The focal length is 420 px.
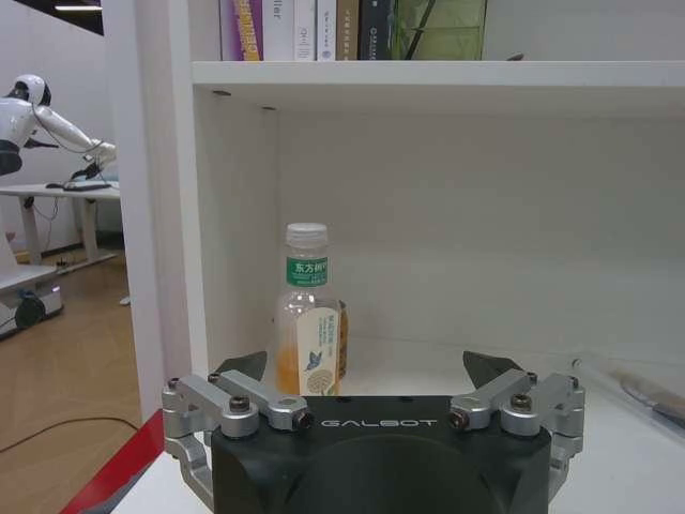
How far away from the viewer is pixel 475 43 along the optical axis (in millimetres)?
417

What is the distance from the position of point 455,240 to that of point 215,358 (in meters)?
0.353

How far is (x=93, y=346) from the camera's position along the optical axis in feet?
7.121

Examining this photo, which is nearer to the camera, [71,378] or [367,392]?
[367,392]

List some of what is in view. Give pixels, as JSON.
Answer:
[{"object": "small clear drink bottle", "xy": [307, 311]}]

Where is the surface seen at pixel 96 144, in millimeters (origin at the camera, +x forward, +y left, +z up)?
(2529, 1492, 712)

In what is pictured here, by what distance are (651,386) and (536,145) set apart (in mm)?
328

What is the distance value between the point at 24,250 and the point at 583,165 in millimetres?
3858

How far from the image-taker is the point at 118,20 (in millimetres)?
592

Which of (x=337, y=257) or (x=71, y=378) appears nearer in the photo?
(x=337, y=257)

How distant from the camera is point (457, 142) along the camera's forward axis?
0.559 m

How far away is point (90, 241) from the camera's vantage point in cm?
353.9

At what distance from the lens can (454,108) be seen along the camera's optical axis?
0.471 m

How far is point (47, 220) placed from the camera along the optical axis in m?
3.519

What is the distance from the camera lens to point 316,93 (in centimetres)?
39.6

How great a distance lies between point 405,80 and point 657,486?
1.338 ft

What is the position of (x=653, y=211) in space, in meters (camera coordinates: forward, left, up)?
(0.543, -0.404, 0.065)

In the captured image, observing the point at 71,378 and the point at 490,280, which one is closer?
the point at 490,280
